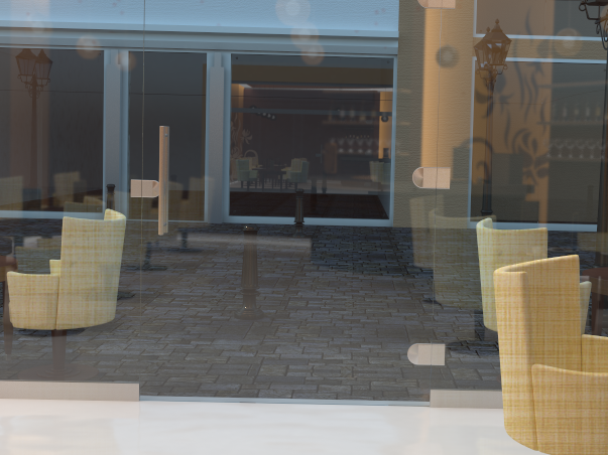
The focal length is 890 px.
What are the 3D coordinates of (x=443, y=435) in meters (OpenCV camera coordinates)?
(0.71, 1.06, 4.57)

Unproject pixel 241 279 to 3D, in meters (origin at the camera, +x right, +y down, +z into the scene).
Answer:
(-0.35, 0.29, 5.07)

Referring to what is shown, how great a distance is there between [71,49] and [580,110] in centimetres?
284

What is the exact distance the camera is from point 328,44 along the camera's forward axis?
16.1ft

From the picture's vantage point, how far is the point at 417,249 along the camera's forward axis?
16.4 ft

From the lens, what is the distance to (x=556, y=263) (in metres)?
3.79

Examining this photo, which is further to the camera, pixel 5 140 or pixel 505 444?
pixel 5 140

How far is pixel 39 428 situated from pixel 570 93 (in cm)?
332

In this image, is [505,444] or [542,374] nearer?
[542,374]

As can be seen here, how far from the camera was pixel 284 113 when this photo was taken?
16.3 ft

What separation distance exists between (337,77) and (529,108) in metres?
1.09

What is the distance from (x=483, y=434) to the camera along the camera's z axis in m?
4.59

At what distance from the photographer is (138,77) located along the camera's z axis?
500 cm

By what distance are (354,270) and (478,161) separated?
3.03 feet

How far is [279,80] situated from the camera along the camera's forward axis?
16.3ft

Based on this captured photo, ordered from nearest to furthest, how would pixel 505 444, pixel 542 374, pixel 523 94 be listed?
pixel 542 374 < pixel 505 444 < pixel 523 94

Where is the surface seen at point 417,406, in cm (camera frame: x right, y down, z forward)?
(65, 101, 507)

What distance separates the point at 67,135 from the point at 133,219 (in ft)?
1.95

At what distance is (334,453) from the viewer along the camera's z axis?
4.30 meters

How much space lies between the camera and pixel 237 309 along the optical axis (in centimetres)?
508

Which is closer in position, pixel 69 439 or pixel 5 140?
pixel 69 439

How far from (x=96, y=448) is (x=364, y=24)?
8.51 ft

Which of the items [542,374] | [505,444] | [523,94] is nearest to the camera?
[542,374]
